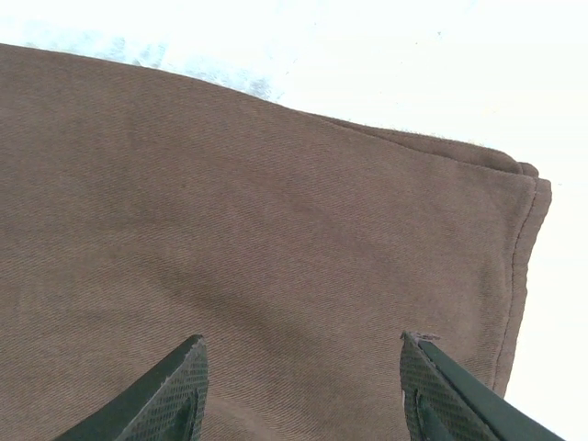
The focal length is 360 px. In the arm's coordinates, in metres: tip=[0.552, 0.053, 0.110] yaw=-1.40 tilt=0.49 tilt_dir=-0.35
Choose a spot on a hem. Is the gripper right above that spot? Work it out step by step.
Hem: at (519, 277)
Where the gripper would land: (253, 281)
Gap right in the picture: about 0.179 m
Gap up in the picture: about -0.009 m
Picture right, in the arm's axes = (cos(yaw), sin(yaw)) = (cos(-1.40), sin(-1.40)) = (0.170, -0.985)
Picture up, in the arm's axes = (-sin(yaw), cos(yaw)) = (0.985, 0.170)
Move = gap right * picture right + gap up * picture up = 0.179 * (0.170, -0.985) + (-0.009) * (0.985, 0.170) = (0.022, -0.178) m
Goal = tip + move = (0.552, 0.053) + (0.022, -0.178) = (0.574, -0.125) m
Length of the move = sqrt(0.022^2 + (-0.178)^2) = 0.179 m
Lined up (within 0.02 m)? 0.179 >= 0.02, so no
